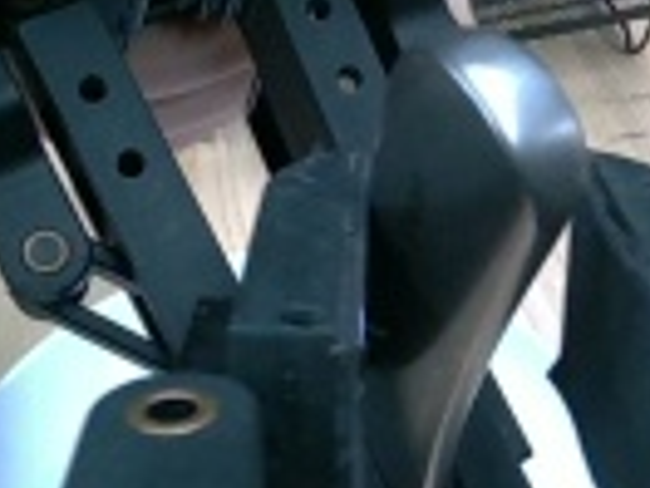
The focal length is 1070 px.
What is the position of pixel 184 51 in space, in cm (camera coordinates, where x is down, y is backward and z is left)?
(-2.9, -16.3, 2.1)

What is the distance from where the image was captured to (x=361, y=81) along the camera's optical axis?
0.142 meters

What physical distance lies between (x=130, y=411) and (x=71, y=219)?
0.059 metres

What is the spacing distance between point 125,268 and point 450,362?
4.9cm

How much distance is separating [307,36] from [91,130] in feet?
0.104

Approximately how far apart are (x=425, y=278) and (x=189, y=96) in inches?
3.49

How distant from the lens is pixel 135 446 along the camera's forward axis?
0.068 meters

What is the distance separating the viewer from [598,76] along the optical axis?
0.446 meters

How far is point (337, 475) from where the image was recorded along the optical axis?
77 millimetres

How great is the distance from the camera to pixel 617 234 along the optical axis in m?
0.089

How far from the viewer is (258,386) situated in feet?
0.243

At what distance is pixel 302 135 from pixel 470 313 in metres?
0.068

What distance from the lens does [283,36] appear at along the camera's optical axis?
5.63 inches

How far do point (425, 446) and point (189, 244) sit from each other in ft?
0.121

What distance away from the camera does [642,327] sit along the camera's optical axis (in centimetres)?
8.0

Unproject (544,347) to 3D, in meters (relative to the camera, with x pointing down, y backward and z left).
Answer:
(0.032, -0.336, -0.069)

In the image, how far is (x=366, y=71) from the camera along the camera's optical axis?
0.464 feet

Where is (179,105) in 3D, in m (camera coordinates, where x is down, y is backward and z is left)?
(-0.022, -0.172, 0.023)
